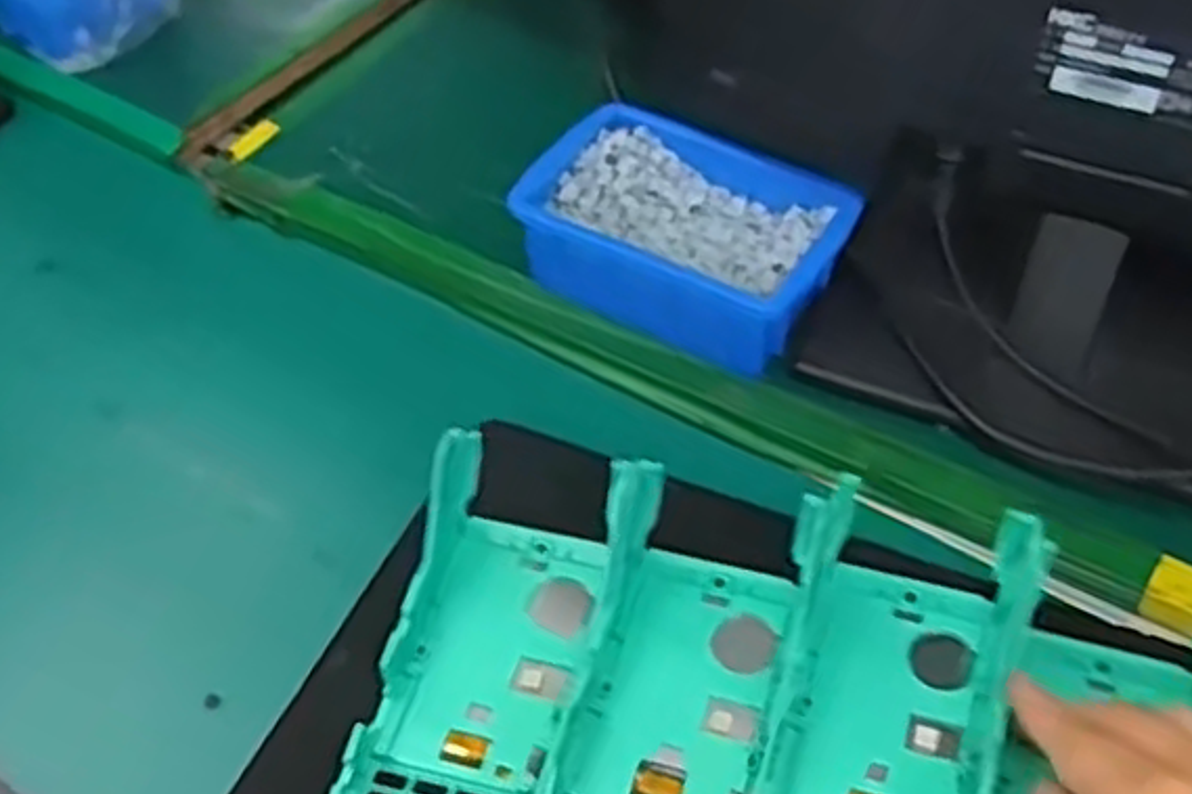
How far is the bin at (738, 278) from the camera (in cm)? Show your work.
Opposite edges: (530, 165), (818, 292)
True size ≈ 15.4 cm
Apparent size = √((818 - 530)² + (292 - 165)²) = 315 px
Focal length ≈ 1220 px
Distance = focal length · true size / apparent size = 1220 · 15.4 / 315 = 59.6 cm
